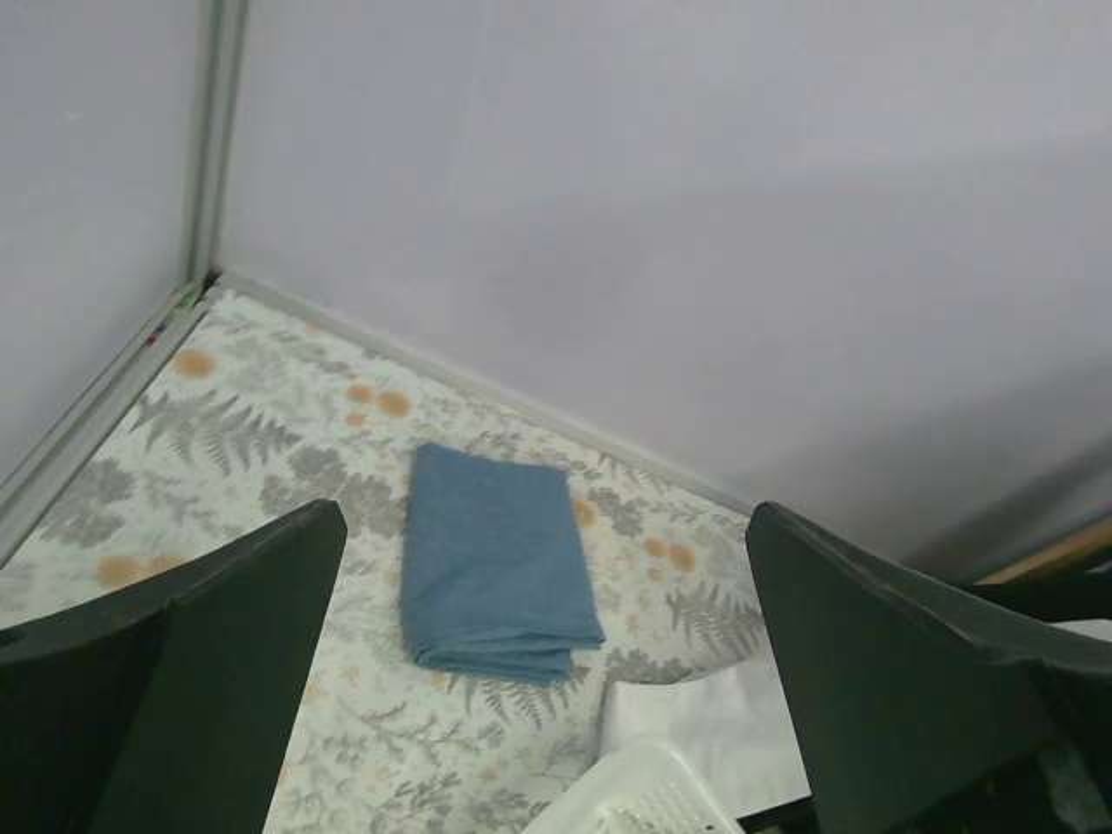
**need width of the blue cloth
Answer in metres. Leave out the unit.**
0.202

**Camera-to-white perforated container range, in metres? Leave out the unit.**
0.602

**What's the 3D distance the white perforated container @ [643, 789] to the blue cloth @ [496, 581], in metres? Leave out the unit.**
0.236

